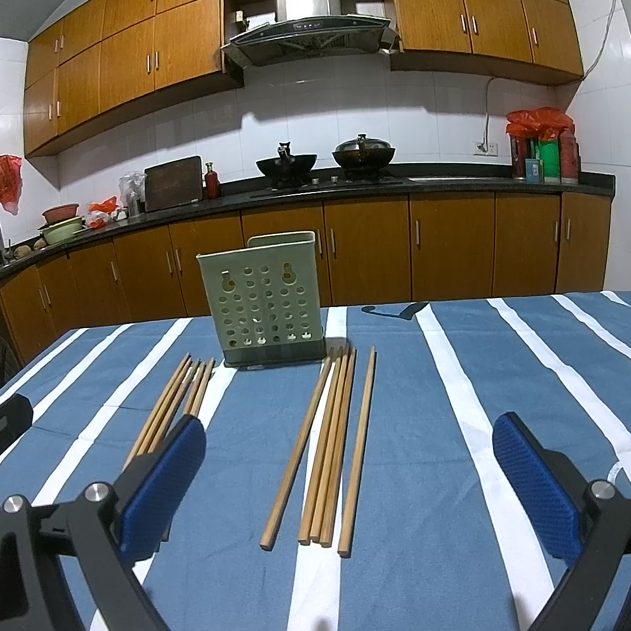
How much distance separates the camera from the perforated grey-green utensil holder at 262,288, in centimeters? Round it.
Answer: 38 centimeters
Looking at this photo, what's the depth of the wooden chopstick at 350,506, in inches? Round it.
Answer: 9 inches
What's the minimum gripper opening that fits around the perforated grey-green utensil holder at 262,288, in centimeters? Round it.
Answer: 13 centimeters
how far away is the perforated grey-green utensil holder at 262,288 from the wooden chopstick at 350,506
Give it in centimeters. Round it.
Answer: 25 centimeters
